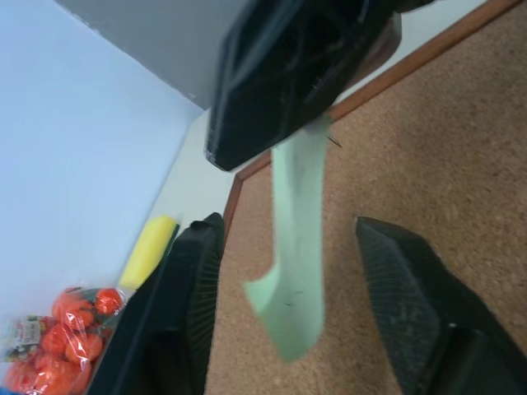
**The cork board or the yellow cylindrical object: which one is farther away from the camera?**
The yellow cylindrical object.

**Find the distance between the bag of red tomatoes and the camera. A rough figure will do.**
405 mm.

